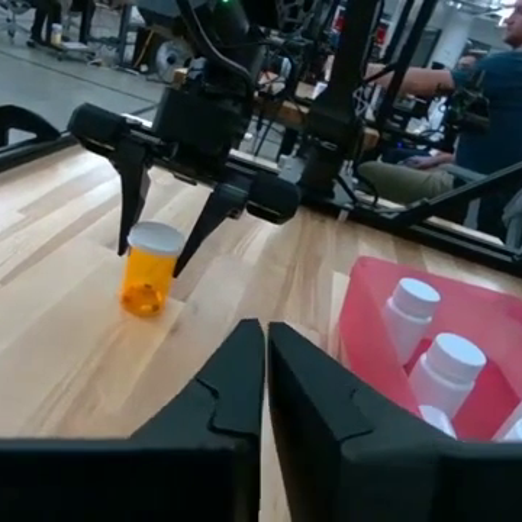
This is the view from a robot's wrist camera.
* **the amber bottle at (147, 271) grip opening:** 0.039 m
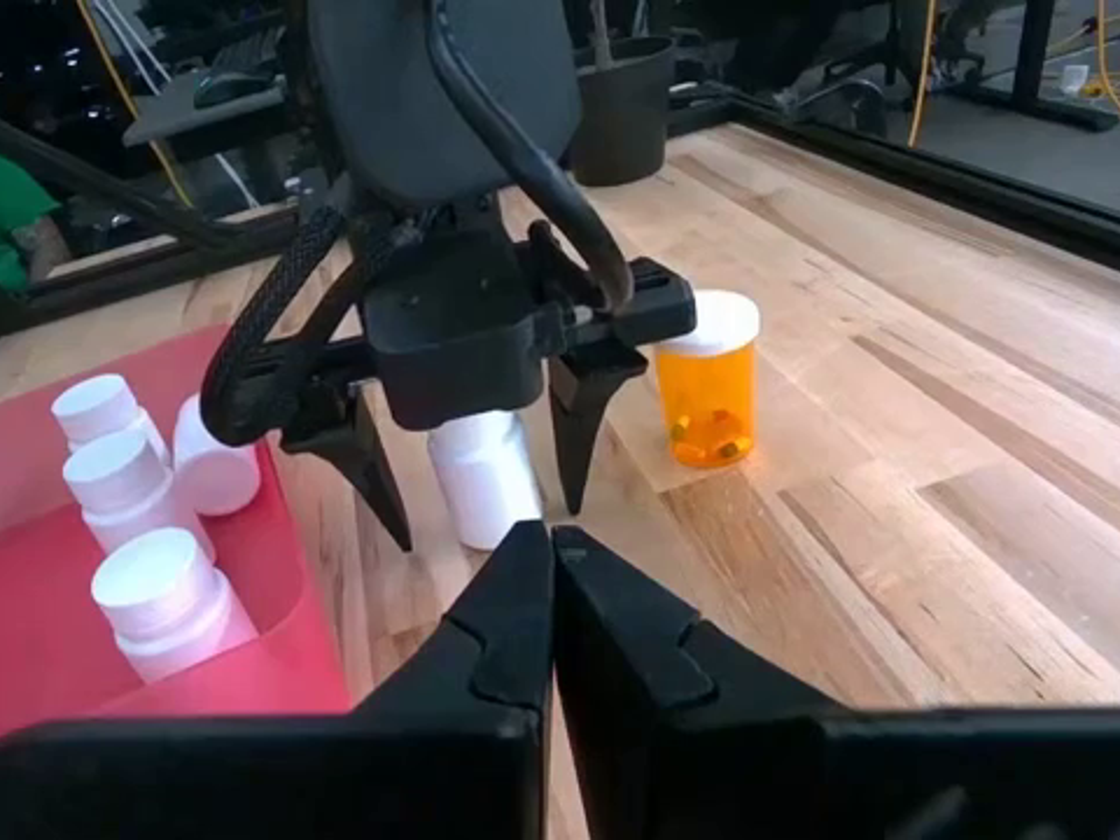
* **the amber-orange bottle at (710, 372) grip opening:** 0.040 m
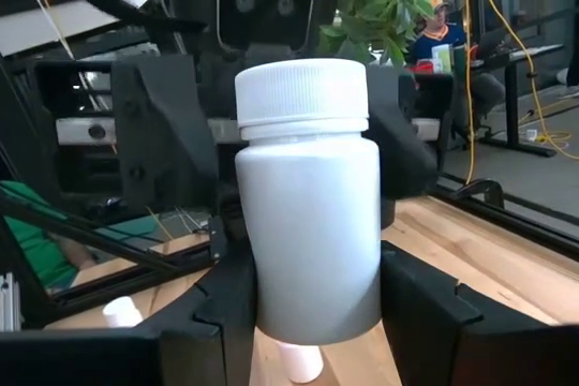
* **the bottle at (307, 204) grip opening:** 0.036 m
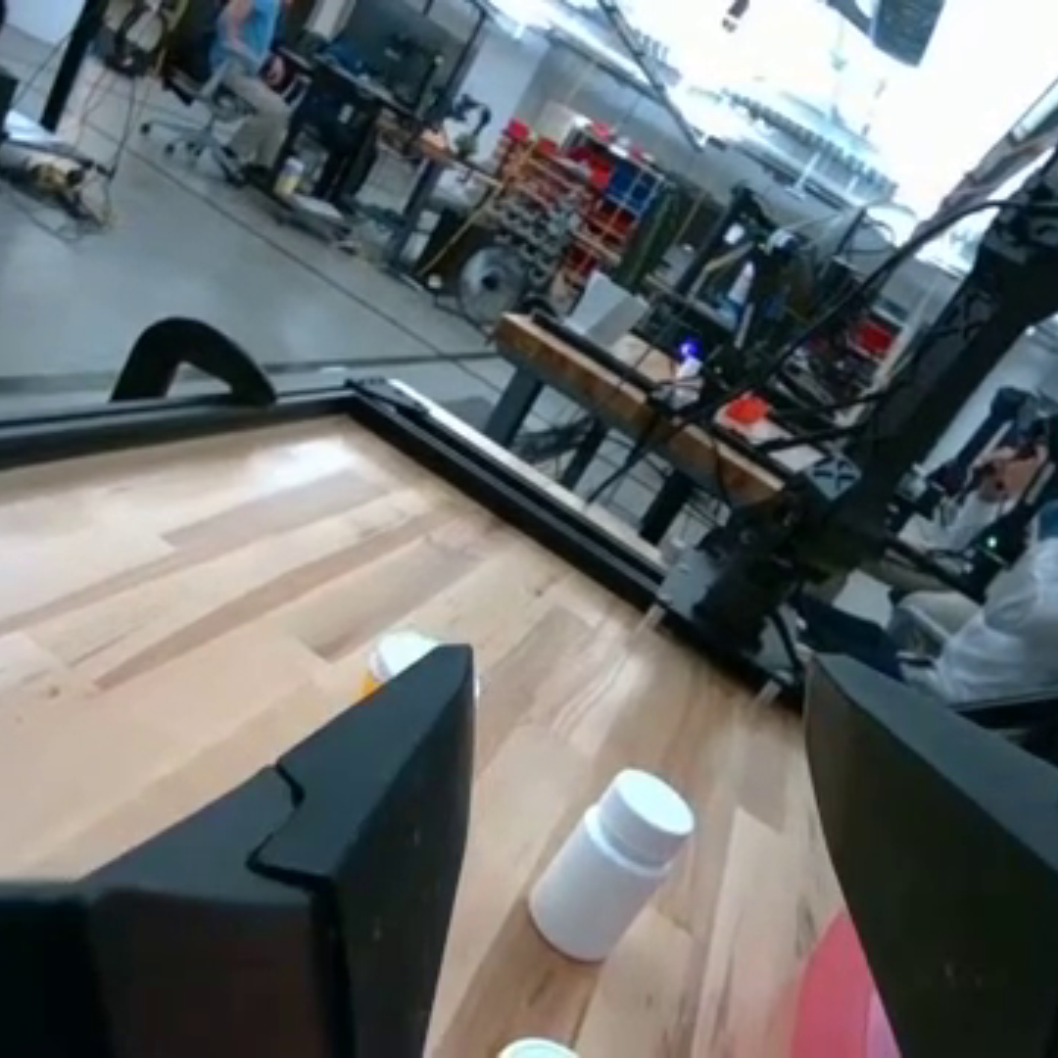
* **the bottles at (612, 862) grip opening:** 0.040 m
